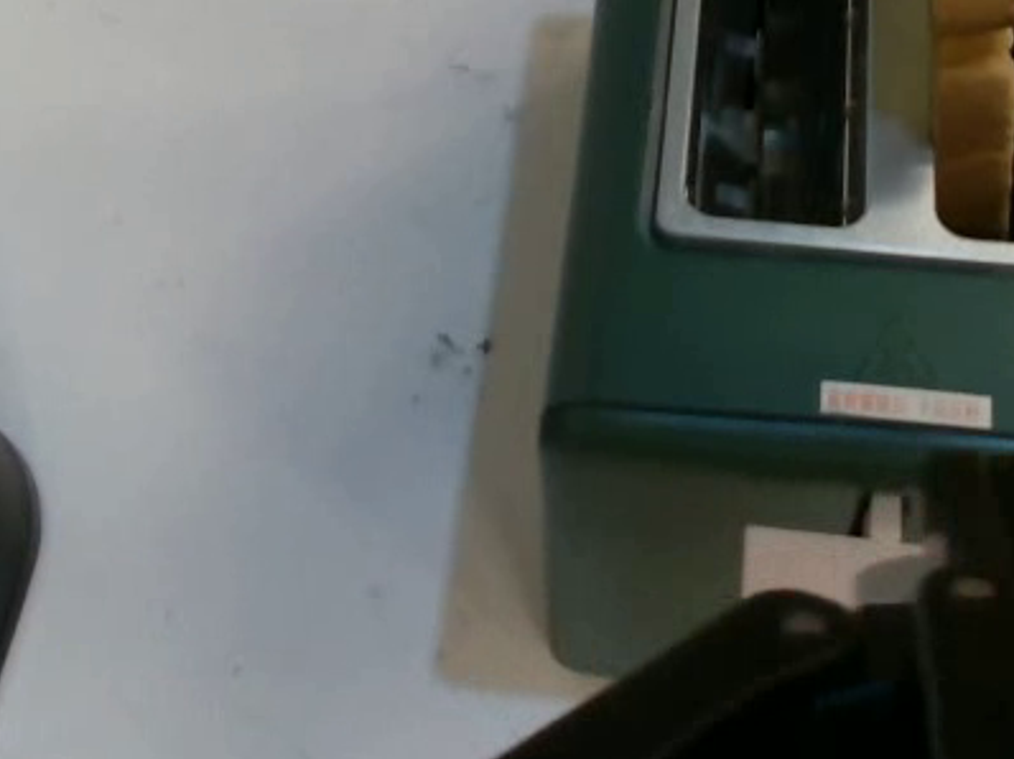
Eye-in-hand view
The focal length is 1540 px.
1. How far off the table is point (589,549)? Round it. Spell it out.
eleven centimetres
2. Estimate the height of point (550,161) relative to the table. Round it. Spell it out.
zero centimetres
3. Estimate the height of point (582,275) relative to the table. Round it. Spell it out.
fifteen centimetres
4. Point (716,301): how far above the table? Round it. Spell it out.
sixteen centimetres
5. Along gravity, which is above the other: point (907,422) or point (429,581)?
point (907,422)
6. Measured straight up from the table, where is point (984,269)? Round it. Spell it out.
sixteen centimetres
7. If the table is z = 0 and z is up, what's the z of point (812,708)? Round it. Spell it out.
twenty-eight centimetres
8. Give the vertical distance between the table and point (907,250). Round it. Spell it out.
sixteen centimetres
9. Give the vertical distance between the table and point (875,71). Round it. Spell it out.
sixteen centimetres
